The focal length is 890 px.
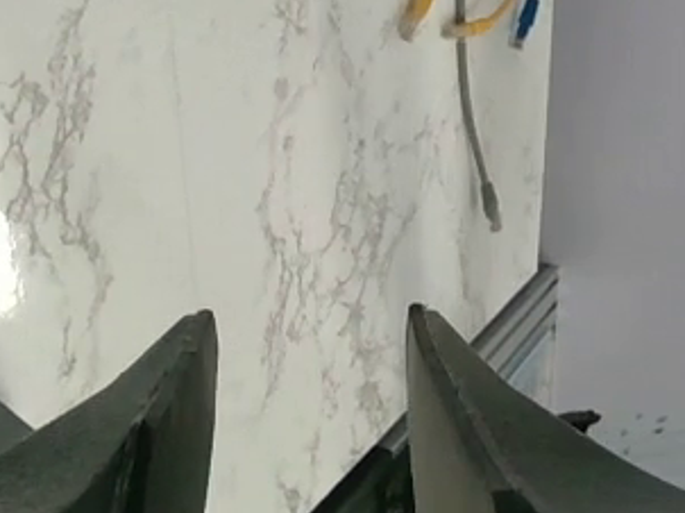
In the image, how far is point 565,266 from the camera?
3.204 ft

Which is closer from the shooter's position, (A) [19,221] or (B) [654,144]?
(A) [19,221]

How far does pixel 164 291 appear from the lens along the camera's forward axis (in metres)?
0.413

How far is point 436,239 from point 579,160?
0.310 metres

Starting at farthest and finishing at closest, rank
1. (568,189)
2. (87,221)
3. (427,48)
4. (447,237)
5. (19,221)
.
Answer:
(568,189) → (447,237) → (427,48) → (87,221) → (19,221)

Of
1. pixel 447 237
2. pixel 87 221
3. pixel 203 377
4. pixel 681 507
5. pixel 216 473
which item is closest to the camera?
pixel 681 507

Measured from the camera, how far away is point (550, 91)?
0.905m

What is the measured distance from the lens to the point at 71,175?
1.147 ft

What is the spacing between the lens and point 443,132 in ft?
2.138

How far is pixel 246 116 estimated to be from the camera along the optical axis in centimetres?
44.1

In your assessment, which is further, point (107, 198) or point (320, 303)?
point (320, 303)

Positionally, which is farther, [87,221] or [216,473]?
[216,473]

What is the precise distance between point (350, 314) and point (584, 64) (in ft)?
1.447

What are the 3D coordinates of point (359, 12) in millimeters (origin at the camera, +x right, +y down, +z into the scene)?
(10, -143, 515)

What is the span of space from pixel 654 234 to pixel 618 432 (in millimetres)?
332

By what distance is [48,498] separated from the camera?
0.238 feet

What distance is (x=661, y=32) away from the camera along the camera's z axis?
2.726 ft

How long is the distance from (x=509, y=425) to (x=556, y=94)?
2.794 feet

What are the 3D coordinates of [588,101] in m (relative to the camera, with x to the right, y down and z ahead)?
(0.246, -0.156, 0.891)

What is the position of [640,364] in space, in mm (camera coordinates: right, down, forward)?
(322, 116, 977)

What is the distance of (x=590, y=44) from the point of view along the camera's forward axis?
86.7 centimetres

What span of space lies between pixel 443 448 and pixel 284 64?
37.8cm

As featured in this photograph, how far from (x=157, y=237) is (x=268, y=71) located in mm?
108
